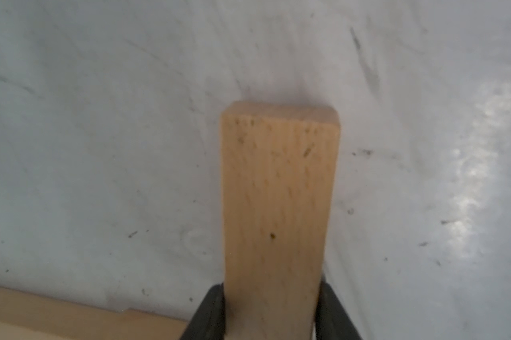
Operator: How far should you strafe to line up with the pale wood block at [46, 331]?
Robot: 9.6 cm left, more or less.
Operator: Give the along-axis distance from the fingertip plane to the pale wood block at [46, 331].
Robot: Still 0.5 cm.
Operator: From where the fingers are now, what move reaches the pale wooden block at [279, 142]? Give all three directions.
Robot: You'd move 0.1 cm right, 6.0 cm up and 0.5 cm back.
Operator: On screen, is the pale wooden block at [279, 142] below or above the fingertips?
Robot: The pale wooden block at [279, 142] appears above the fingertips in the picture.
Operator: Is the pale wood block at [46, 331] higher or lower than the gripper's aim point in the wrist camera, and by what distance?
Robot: 2.9 cm down in the tool frame.
